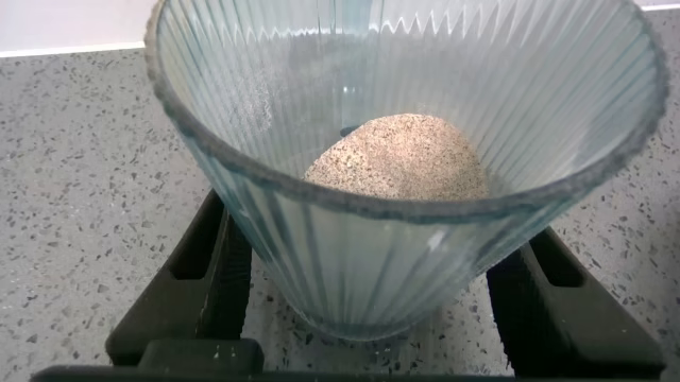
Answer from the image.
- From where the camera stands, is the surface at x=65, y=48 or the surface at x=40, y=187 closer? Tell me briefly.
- the surface at x=40, y=187
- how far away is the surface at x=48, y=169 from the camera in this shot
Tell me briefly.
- Approximately 18.1 centimetres.
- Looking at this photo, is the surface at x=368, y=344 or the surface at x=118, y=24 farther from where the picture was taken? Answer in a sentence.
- The surface at x=118, y=24 is further away.
